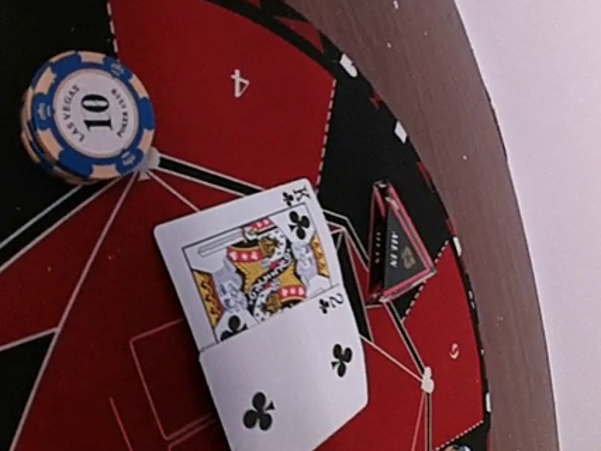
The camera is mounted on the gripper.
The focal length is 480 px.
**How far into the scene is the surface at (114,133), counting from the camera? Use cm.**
13.1 centimeters

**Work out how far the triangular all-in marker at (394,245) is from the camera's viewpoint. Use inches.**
9.8 inches

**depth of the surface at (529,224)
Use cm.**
51.3 centimeters

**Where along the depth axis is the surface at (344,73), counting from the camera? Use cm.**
25.6 centimeters

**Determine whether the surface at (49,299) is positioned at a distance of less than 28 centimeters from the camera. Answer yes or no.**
yes

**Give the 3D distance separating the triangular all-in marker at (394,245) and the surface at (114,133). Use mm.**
162 millimeters

